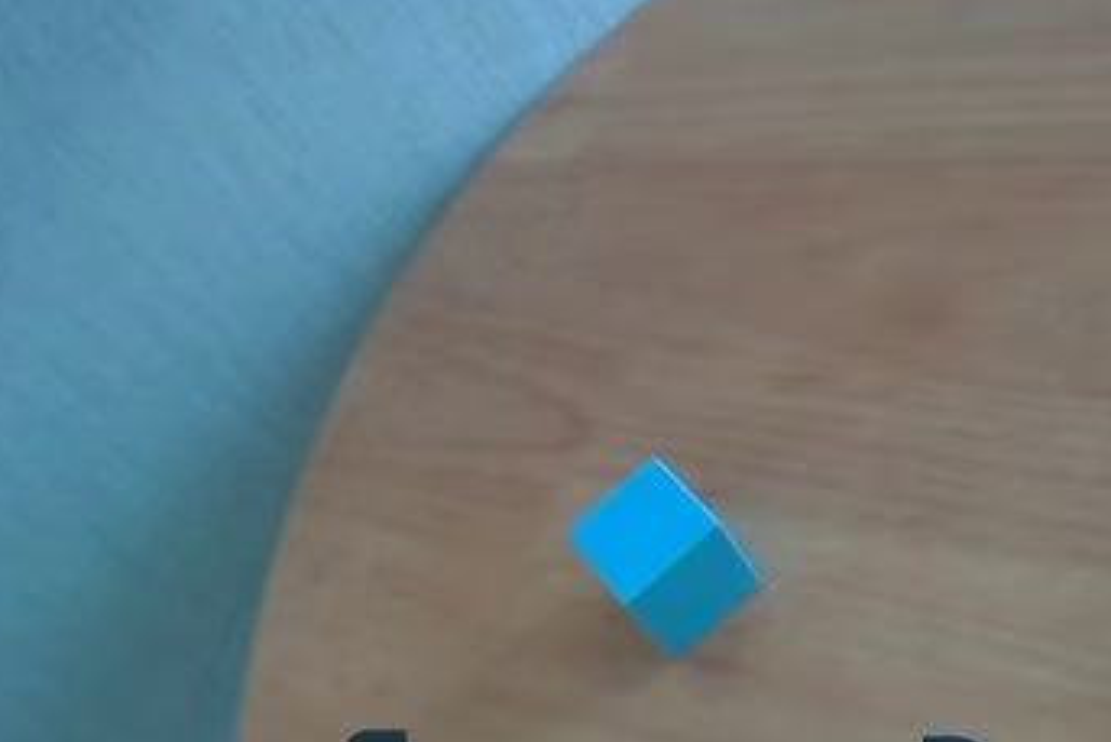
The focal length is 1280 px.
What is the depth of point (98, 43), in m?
0.402
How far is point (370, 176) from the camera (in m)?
0.473
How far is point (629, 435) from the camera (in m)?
0.367
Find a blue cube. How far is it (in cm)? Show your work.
Position in the image: (652, 542)
Opposite edges: (608, 493), (724, 620)
Size in the image = sqrt((724 - 608)^2 + (620 - 493)^2) = 172 px
Physical size: about 4.2 cm
Distance from the camera = focal length * physical size / size in the image = 1280 * 4.2 / 172 = 31.3 cm
